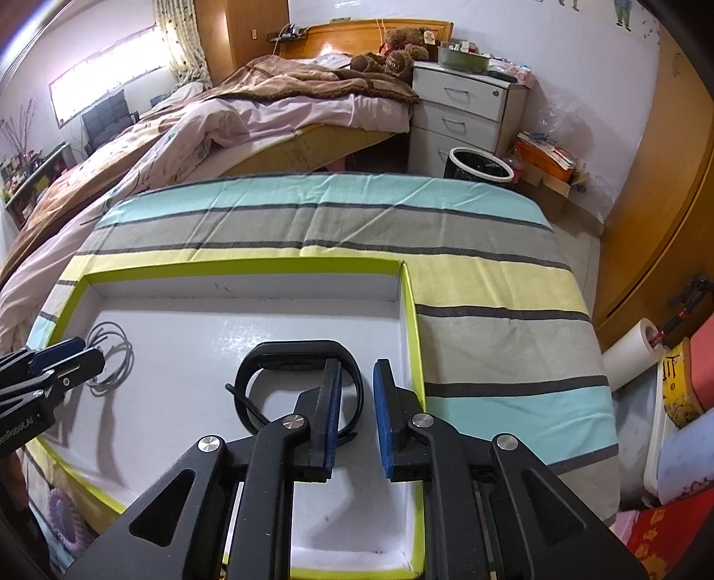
### Who's closer to the camera, the spot at pixel x=526, y=261 or the black wristband at x=290, y=350?
the black wristband at x=290, y=350

### how far behind the spot at pixel x=395, y=392, depth-wise, is the tray at x=412, y=339? A rough figure will do. Don't use digits.
twenty-seven millimetres

### Tell me the distance between the camera and the striped cloth at x=491, y=285. A rough figure will do. Don't use digits.
one hundred seventy-four millimetres

### Could you check if the spot at pixel x=277, y=203 is closer to the camera than 100 millimetres? (yes/no)
no

